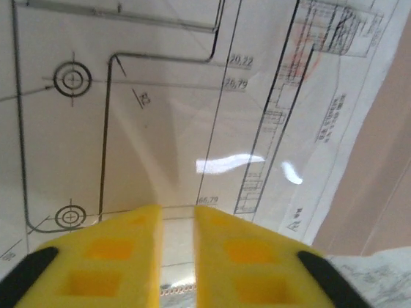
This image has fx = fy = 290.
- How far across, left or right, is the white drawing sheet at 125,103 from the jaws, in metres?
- 0.013 metres to the left
